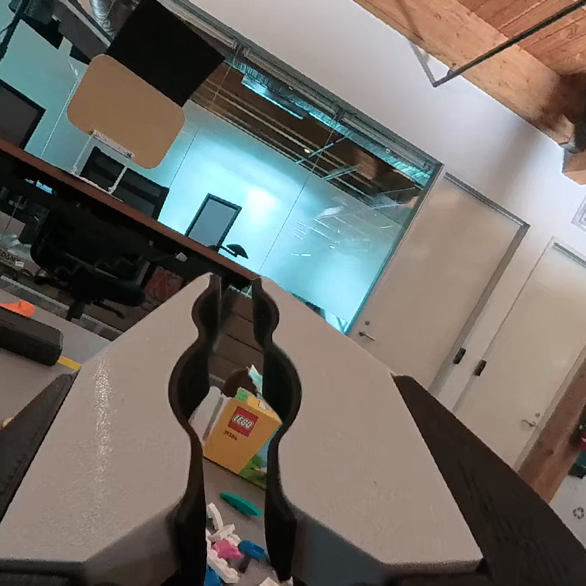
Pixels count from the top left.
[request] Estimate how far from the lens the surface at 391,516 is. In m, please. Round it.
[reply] 0.07 meters
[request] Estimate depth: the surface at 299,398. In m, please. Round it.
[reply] 0.09 meters
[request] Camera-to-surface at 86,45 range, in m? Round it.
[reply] 1.63 meters
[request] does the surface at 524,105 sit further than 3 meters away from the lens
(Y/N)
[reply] Y
